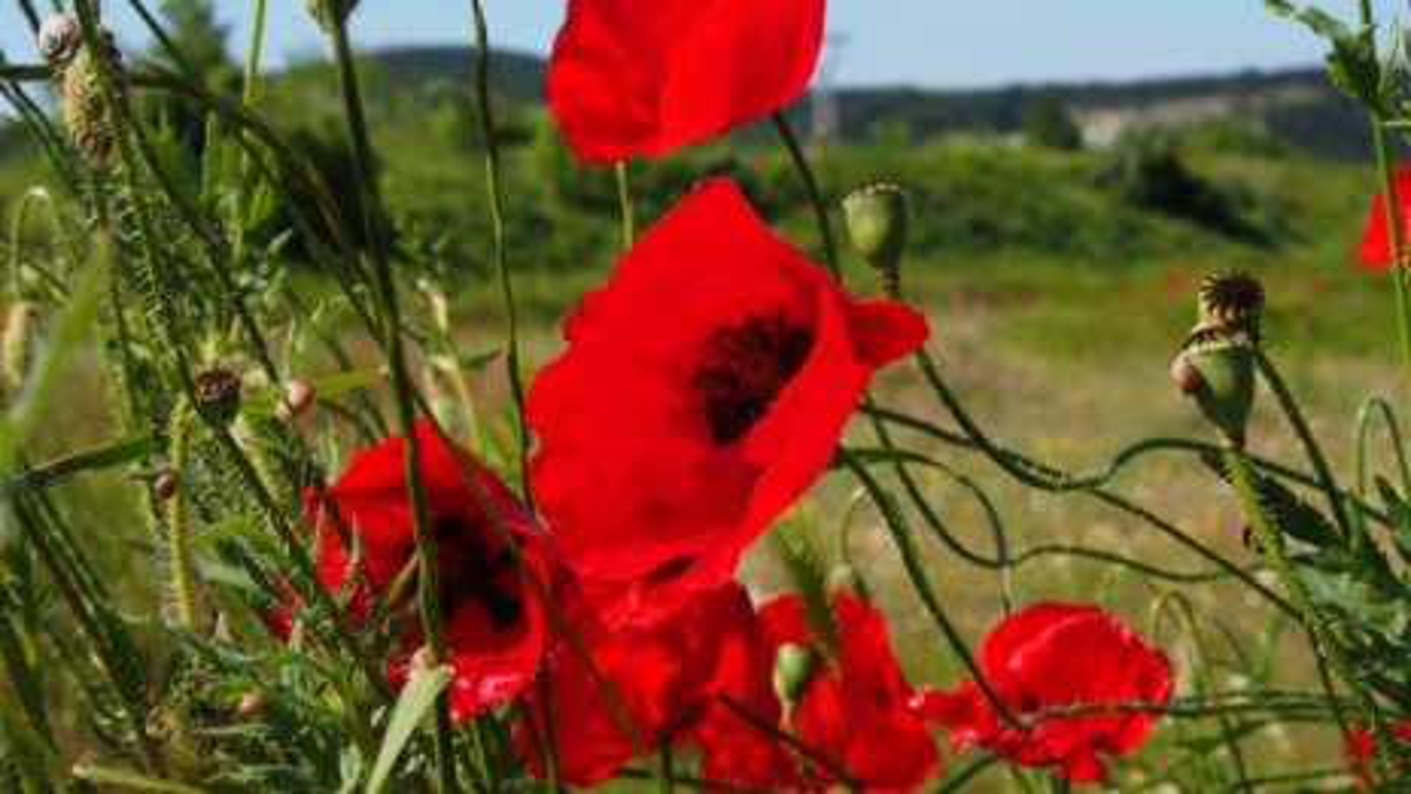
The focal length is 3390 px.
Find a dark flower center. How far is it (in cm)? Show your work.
Location: (746, 372)
Endpoints: (707, 424), (789, 320)
Size in the image = sqrt((789 - 707)^2 + (424 - 320)^2) = 132 px
Actual size ≈ 2.0 cm
Depth = focal length * actual size / size in the image = 3390 * 2.0 / 132 = 51.4 cm
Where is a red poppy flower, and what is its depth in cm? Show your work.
Location: (700, 393)
Endpoints: (576, 567), (801, 254)
Size in the image = sqrt((801 - 576)^2 + (567 - 254)^2) = 385 px
Actual size ≈ 5.5 cm
Depth = focal length * actual size / size in the image = 3390 * 5.5 / 385 = 48.4 cm
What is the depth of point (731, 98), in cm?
46.7
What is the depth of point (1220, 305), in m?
0.456
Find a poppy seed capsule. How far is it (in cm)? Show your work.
Location: (1223, 378)
Endpoints: (1211, 327), (1236, 445)
Size in the image = sqrt((1236 - 1211)^2 + (445 - 327)^2) = 121 px
Actual size ≈ 1.6 cm
Depth = focal length * actual size / size in the image = 3390 * 1.6 / 121 = 44.8 cm
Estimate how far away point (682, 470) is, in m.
0.486
